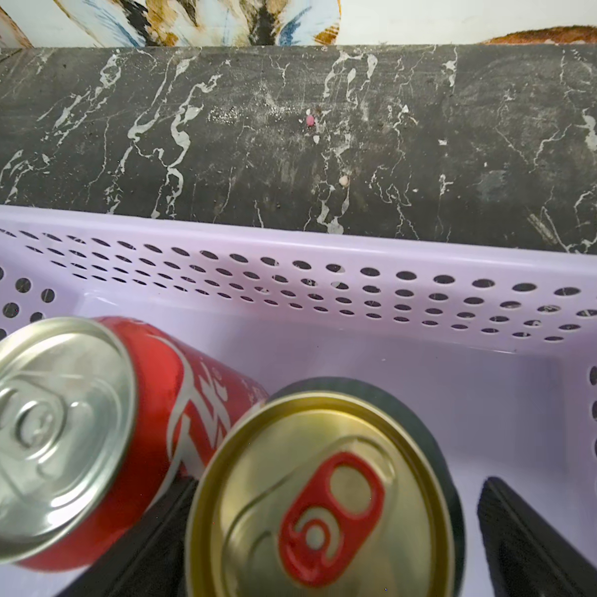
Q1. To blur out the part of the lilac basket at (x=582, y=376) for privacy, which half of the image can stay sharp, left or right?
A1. Left.

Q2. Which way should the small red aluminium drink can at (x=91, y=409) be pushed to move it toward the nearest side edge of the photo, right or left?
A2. Left.

